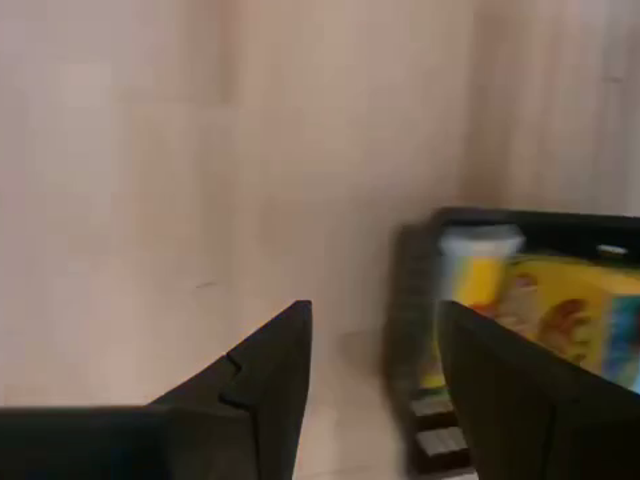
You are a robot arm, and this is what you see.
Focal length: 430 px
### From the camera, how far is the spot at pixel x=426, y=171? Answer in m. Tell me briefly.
From the lens, the spot at pixel x=426, y=171 is about 0.206 m away.

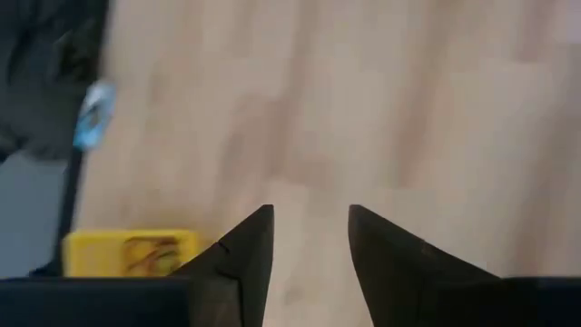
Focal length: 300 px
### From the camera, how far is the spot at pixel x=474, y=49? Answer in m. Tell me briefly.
From the lens, the spot at pixel x=474, y=49 is about 0.276 m away.

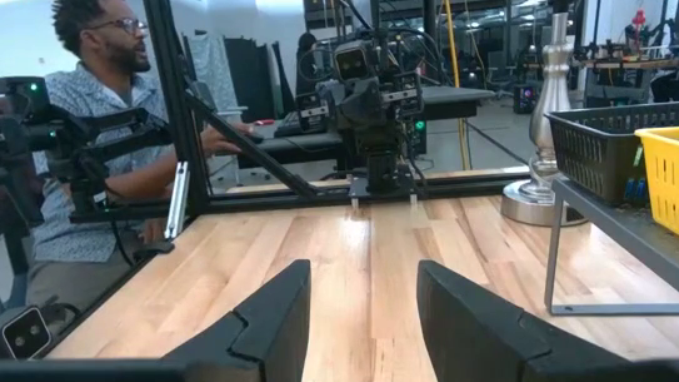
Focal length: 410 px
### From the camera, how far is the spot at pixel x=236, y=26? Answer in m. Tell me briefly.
From the lens, the spot at pixel x=236, y=26 is about 3.774 m away.

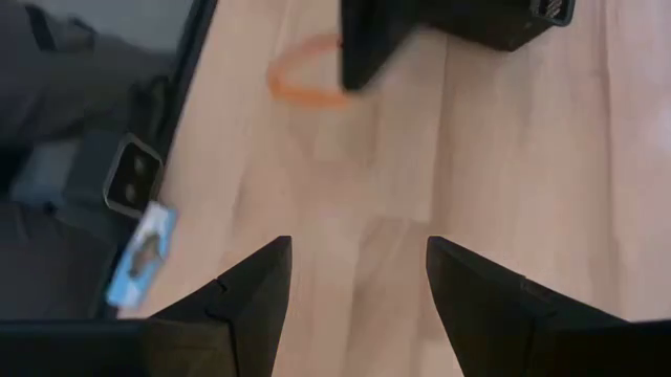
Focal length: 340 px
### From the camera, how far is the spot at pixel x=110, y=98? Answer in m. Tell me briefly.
From the lens, the spot at pixel x=110, y=98 is about 0.257 m away.

